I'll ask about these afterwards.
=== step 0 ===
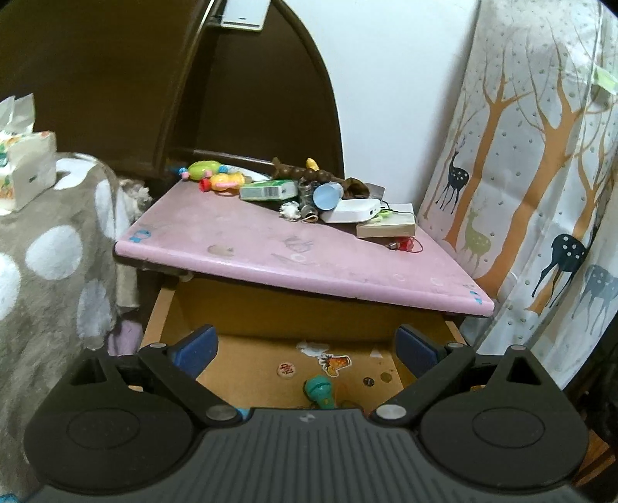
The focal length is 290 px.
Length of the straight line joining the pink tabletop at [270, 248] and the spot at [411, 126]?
The distance of the pink tabletop at [270, 248] from the spot at [411, 126] is about 49.6 cm.
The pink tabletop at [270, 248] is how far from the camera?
In camera coordinates, the pink tabletop at [270, 248] has a depth of 31.5 cm.
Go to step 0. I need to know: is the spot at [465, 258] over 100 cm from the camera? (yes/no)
no
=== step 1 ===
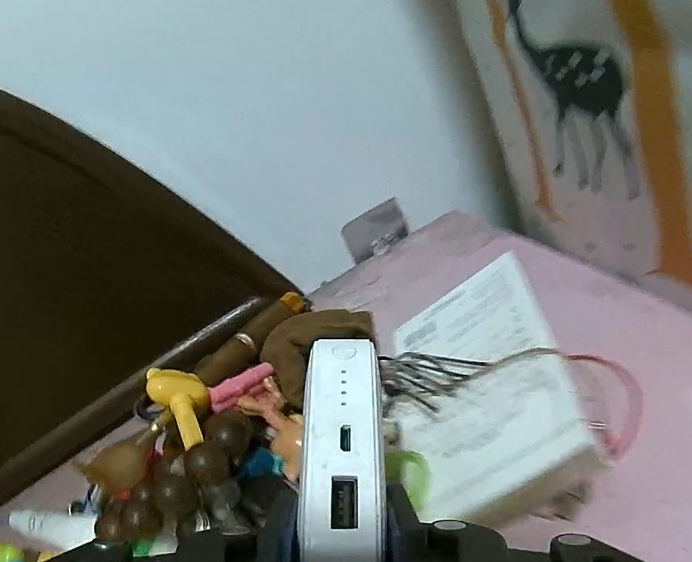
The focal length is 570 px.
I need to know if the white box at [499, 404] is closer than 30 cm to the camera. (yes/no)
yes
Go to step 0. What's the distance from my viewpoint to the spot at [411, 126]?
The depth of the spot at [411, 126] is 59.4 cm.
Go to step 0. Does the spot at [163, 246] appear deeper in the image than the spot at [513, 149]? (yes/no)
no
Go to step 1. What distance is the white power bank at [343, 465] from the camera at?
The camera depth at the white power bank at [343, 465] is 11.4 cm.
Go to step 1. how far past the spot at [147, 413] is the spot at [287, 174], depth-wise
The camera's distance to the spot at [287, 174] is greater than its distance to the spot at [147, 413] by 9.5 cm.
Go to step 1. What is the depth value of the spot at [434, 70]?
Looking through the camera, the spot at [434, 70] is about 44.7 cm away.
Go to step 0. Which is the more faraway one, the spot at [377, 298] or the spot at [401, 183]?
Of the two, the spot at [377, 298] and the spot at [401, 183], the farther is the spot at [401, 183].
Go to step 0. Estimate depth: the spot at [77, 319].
The depth of the spot at [77, 319] is 23.0 cm.
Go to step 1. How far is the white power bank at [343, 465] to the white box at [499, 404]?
The Euclidean distance from the white power bank at [343, 465] to the white box at [499, 404] measures 12.8 cm.
